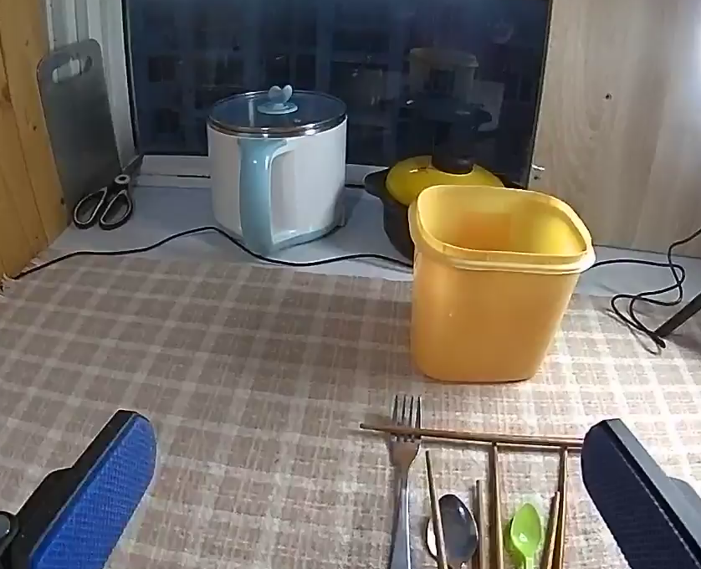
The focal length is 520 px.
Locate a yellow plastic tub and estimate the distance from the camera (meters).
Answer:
[490, 284], 0.366 meters

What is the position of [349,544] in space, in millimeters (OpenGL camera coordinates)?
(-2, -188, -341)

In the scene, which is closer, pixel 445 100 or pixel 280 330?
pixel 280 330

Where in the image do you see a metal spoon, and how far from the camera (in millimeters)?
(457, 557), 322 millimeters

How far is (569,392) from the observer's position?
461 mm

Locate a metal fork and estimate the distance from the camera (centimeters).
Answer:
(404,498), 37.0 centimeters

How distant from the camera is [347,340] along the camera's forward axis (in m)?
0.510

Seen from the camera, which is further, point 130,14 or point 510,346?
point 130,14

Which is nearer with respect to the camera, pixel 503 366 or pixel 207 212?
pixel 503 366

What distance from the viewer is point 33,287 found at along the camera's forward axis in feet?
1.787

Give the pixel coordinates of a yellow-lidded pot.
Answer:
(429,181)

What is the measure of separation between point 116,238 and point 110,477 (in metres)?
0.616

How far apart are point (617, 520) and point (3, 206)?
26.07 inches

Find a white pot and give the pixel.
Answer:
[277,171]

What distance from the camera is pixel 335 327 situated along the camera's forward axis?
52.5 centimetres

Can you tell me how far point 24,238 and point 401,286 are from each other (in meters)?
0.483

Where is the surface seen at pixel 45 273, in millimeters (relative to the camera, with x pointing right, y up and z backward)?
(-384, 13, -569)

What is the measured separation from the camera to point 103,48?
2.161ft

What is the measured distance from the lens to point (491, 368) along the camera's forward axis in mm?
433

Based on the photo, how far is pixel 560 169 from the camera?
61.5 cm

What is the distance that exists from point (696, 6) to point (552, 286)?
456 millimetres

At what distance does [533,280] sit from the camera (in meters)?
0.364
